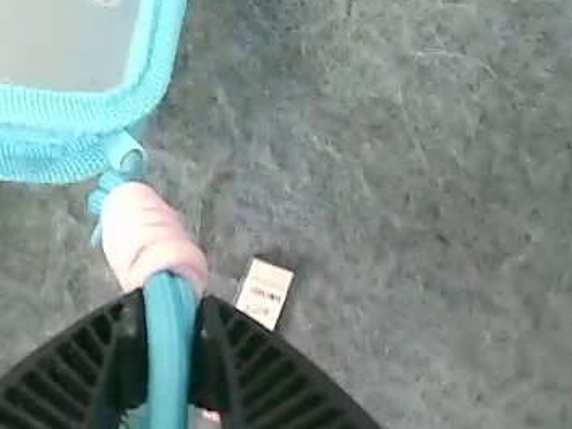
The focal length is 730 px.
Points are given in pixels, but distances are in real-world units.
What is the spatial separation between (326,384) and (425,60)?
200 millimetres

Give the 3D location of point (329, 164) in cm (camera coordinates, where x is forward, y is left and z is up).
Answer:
(27.8, -1.6, 1.9)

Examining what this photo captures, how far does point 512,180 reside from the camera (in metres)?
0.28

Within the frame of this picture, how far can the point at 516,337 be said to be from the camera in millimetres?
284

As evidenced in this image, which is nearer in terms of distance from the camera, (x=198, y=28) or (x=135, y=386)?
(x=135, y=386)

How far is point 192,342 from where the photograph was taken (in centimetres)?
12.9

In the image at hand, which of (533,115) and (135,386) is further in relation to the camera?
(533,115)

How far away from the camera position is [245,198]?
10.80 inches

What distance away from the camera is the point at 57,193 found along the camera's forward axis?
0.878 feet

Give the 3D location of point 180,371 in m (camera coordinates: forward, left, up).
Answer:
(0.123, 0.018, -0.027)

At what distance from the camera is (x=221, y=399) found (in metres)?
0.12

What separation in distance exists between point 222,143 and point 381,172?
0.06 m

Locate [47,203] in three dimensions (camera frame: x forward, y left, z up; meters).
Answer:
(0.267, 0.089, 0.004)

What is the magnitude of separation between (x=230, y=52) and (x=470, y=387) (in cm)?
15.5

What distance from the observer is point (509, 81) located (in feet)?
0.94

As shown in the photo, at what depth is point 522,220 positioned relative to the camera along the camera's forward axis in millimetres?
285

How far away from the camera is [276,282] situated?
0.860 ft

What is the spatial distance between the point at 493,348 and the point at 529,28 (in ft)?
0.40

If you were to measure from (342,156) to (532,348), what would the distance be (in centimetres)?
10.1

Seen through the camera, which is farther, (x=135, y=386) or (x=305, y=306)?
(x=305, y=306)

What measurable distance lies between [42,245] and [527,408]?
191mm
